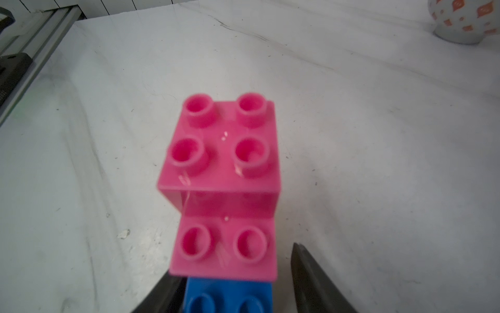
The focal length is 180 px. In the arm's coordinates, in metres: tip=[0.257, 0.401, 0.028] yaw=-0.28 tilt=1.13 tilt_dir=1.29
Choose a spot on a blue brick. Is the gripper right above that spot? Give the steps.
Blue brick: at (212, 301)
Going straight down, the gripper lands at: (243, 259)
Error right in the picture ≈ -0.009 m
Error up in the picture ≈ -0.018 m
Picture right, in the arm's axes = (cos(yaw), sin(yaw)) = (cos(-0.28), sin(-0.28)) = (0.961, -0.276)
Picture up, in the arm's axes = (-sin(yaw), cos(yaw)) = (0.276, 0.961)
Move = error right × picture right + error up × picture up = -0.009 × (0.961, -0.276) + (-0.018) × (0.276, 0.961) = (-0.014, -0.015) m
Goal = tip + move = (0.257, 0.401) + (-0.014, -0.015) = (0.243, 0.386) m
Length of the move = √((-0.014)² + (-0.015)²) = 0.021 m
Lined up (within 0.02 m)? 0.021 ≥ 0.02, so no
